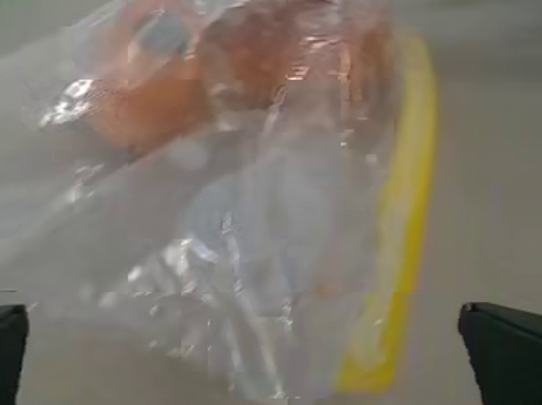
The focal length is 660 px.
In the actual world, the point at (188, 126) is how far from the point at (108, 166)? Around 3.3 centimetres.
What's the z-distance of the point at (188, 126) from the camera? Around 24.0 centimetres.
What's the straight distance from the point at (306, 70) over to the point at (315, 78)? Around 0.6 centimetres.
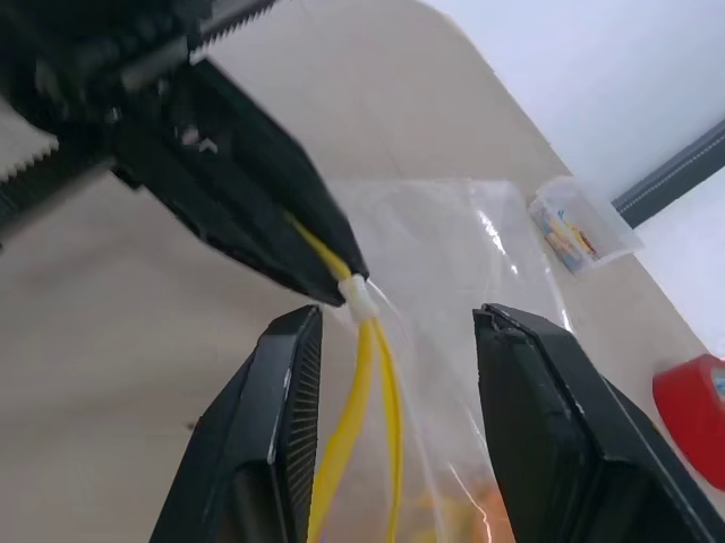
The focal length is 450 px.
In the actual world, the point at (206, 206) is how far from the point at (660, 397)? Around 43.6 centimetres.
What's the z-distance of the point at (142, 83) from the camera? Around 11.3 centimetres.
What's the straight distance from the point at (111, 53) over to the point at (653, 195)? Around 86.5 centimetres.
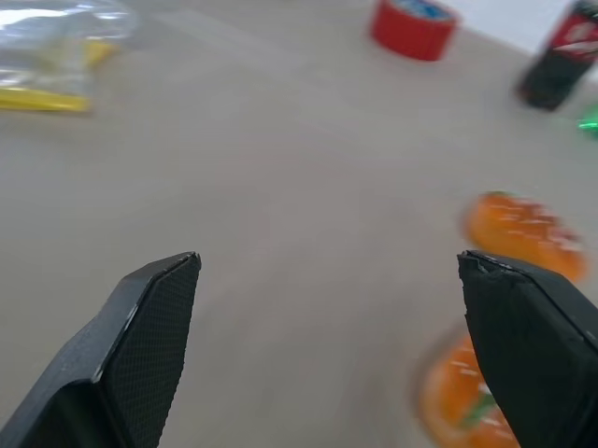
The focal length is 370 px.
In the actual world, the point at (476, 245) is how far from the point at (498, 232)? Around 2.2 centimetres.
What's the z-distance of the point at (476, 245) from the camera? Around 24.7 centimetres.
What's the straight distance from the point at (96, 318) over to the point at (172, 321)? Around 1.8 centimetres.
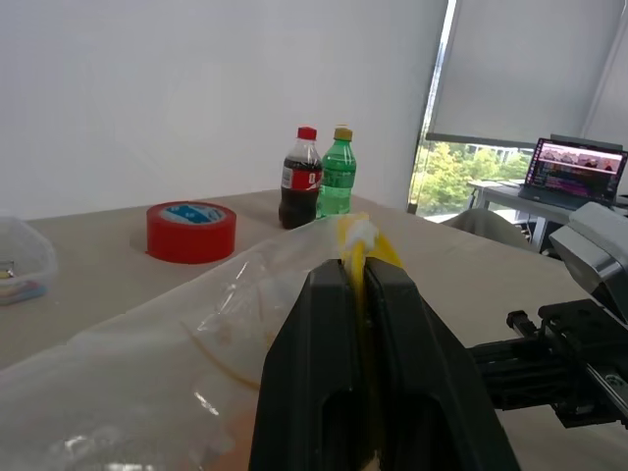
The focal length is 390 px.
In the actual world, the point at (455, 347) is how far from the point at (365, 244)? Around 3.5 centimetres.
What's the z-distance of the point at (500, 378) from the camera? Around 20.2 centimetres.
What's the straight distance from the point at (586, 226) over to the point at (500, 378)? Around 8.8 centimetres.
